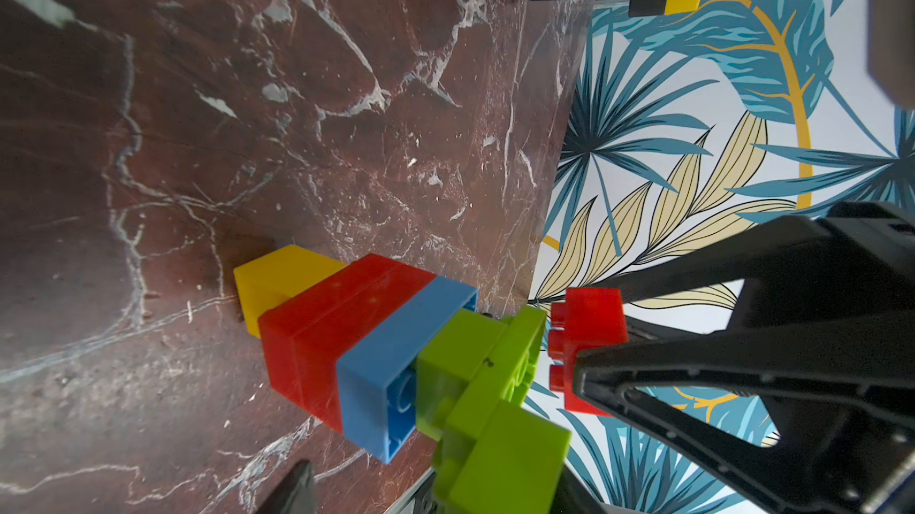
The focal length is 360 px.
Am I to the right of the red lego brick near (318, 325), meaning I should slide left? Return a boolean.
true

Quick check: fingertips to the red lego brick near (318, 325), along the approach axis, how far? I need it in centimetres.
approximately 4.3 cm

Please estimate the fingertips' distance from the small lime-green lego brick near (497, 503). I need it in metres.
approximately 0.023 m

